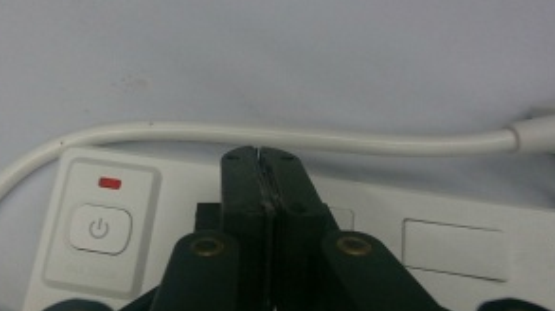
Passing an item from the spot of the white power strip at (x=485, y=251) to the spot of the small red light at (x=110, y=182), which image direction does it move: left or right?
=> Left
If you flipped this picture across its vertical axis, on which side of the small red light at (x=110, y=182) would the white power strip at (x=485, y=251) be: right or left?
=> Left
